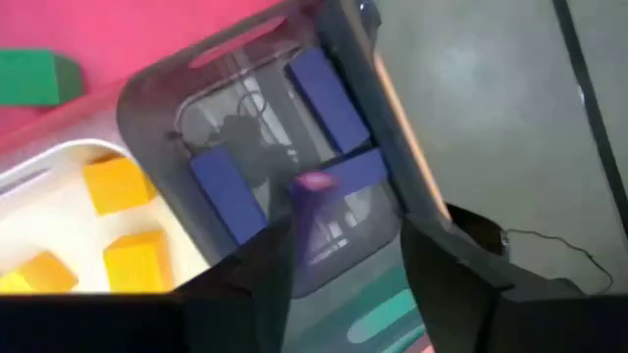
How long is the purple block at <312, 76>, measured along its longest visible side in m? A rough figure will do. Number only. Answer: 0.08
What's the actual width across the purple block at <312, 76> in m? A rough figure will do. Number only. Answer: 0.03
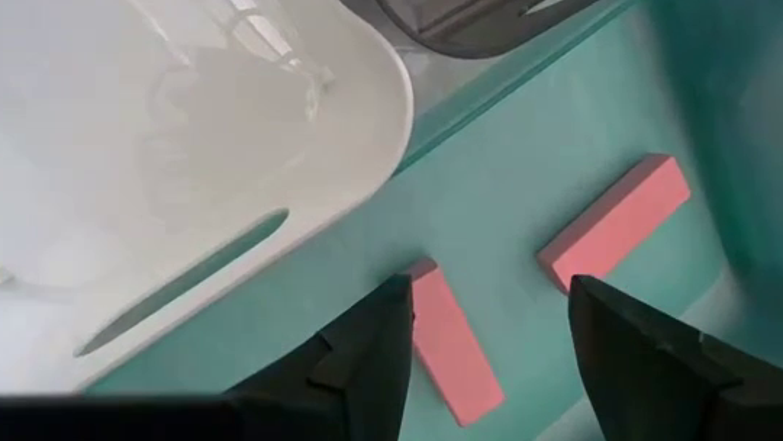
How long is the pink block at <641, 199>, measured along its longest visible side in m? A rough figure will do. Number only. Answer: 0.08
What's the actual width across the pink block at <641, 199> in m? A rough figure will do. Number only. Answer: 0.03
